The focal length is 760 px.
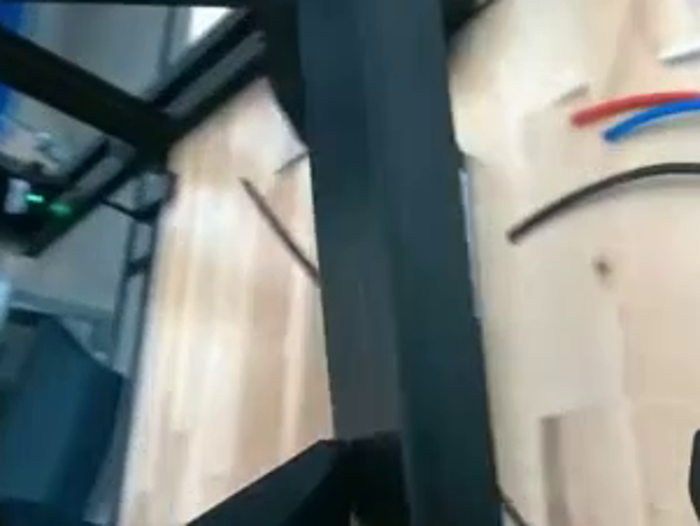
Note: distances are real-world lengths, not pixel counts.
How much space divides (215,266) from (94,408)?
1.17 m

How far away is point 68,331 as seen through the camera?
182.0 cm

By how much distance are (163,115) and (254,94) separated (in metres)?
0.11

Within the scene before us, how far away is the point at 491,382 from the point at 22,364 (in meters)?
1.81

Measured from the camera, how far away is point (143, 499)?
1.771 feet

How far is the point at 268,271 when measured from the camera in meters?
0.52

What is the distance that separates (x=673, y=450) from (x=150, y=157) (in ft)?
1.85

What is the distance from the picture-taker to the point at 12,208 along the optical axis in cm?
84.6

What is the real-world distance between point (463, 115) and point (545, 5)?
0.07 m

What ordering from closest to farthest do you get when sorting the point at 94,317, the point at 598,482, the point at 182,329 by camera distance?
1. the point at 598,482
2. the point at 182,329
3. the point at 94,317

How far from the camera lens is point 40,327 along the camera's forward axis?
1.90m

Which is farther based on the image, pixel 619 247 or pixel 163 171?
pixel 163 171

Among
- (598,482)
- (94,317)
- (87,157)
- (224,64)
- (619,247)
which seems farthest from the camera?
(94,317)

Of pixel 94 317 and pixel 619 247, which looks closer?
pixel 619 247

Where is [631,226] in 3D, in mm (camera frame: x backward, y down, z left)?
(-307, -15, -119)

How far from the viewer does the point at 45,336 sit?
187.3 centimetres

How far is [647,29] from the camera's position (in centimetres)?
33.8

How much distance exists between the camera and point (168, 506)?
51.0cm

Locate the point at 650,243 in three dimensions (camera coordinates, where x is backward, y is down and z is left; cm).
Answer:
(-29.8, -0.8, -12.4)

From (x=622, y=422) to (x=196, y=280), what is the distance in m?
0.38

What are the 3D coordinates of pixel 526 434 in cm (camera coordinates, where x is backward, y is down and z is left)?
(-31.2, 7.3, -7.6)

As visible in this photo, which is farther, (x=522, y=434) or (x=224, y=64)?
(x=224, y=64)

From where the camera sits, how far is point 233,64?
64.0 cm
